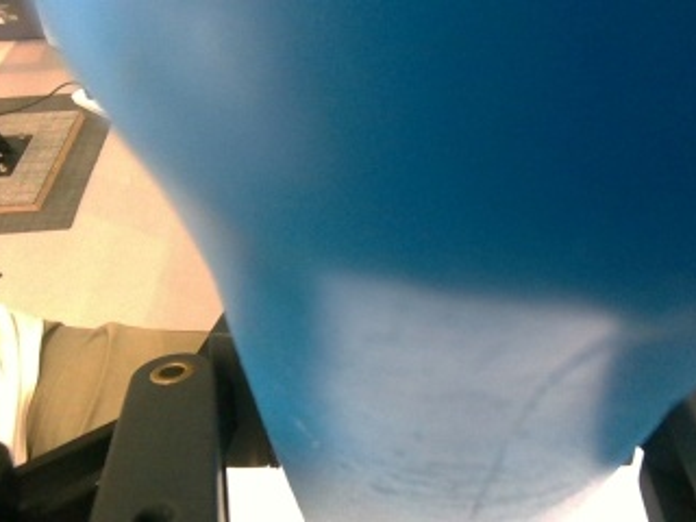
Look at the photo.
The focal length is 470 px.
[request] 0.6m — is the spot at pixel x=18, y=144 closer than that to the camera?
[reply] no
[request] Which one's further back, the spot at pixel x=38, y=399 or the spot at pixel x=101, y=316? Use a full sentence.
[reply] Looking at the spot at pixel x=38, y=399 and the spot at pixel x=101, y=316, the one further back is the spot at pixel x=101, y=316.
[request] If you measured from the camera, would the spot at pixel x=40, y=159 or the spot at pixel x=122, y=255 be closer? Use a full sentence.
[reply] The nearer to the camera, of the spot at pixel x=40, y=159 and the spot at pixel x=122, y=255, is the spot at pixel x=122, y=255.
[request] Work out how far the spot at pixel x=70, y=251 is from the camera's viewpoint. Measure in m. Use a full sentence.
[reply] The camera is separated from the spot at pixel x=70, y=251 by 1.22m.
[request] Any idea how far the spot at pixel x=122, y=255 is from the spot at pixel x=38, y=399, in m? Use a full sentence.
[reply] In the real scene, the spot at pixel x=122, y=255 and the spot at pixel x=38, y=399 are separated by 0.88m, point to point.
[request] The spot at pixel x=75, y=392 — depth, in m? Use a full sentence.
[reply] Looking through the camera, the spot at pixel x=75, y=392 is about 0.39m away.
